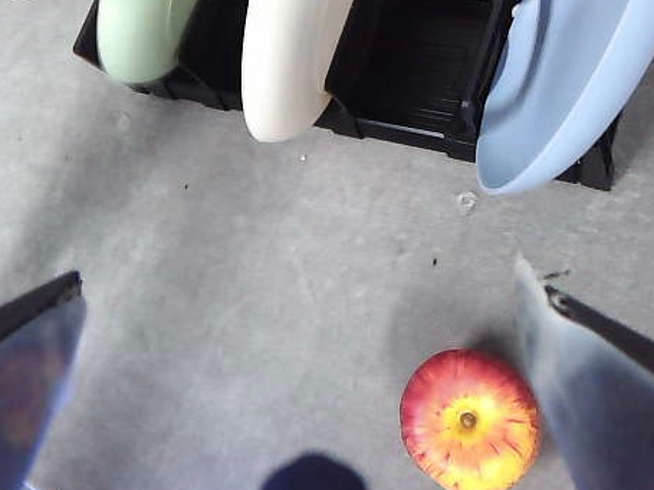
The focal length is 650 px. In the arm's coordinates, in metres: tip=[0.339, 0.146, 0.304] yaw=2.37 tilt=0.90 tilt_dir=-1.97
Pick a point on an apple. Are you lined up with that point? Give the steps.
Apple: pixel (470, 411)
Going straight down, the gripper lands at: (491, 398)
Offset right in the image ≈ -0.011 m
Offset up in the image ≈ -0.005 m
Image right, in the arm's axes = (cos(yaw), sin(yaw)) = (cos(2.37), sin(2.37)) = (-0.717, 0.697)
Image up, in the arm's axes = (-sin(yaw), cos(yaw)) = (-0.697, -0.717)
Move = offset right * image right + offset up * image up = -0.011 * (-0.717, 0.697) + (-0.005) * (-0.697, -0.717) = (0.011, -0.004) m
New position = tip + move = (0.339, 0.146) + (0.011, -0.004) = (0.350, 0.142) m
Distance to move = sqrt(0.011^2 + (-0.004)^2) = 0.012 m
Lined up (within 0.02 m)? 0.012 < 0.02, so yes
